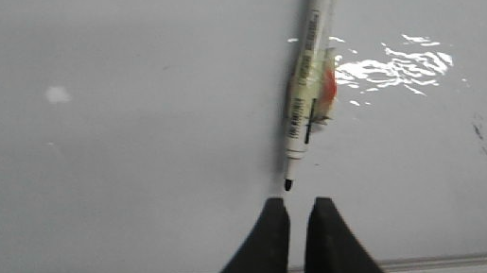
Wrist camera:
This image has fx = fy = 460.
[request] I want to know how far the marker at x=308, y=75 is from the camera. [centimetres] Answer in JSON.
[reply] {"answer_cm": 26.7}
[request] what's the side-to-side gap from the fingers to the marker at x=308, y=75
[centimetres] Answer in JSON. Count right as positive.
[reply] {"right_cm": 0.8}
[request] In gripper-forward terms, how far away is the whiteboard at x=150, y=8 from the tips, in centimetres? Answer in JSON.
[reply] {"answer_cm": 18.4}
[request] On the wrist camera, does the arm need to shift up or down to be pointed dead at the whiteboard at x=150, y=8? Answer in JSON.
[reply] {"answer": "up"}
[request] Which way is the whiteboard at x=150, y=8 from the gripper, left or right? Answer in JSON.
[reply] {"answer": "left"}
